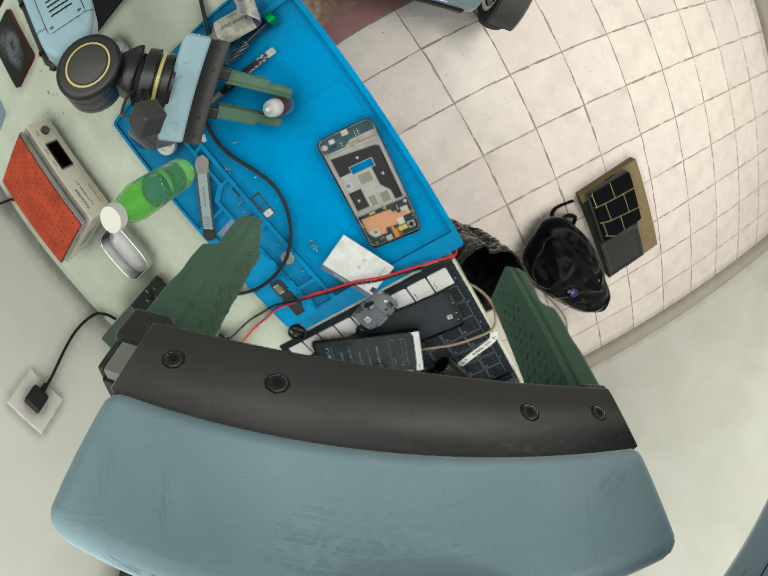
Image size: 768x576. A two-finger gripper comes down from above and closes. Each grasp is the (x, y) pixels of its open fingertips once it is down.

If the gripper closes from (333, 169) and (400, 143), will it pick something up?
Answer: No

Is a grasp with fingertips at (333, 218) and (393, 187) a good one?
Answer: No

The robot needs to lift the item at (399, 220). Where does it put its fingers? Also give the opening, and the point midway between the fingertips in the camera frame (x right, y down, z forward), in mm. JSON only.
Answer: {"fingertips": [[338, 196], [402, 167]], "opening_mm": 90, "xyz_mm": [-18, -134, 422]}

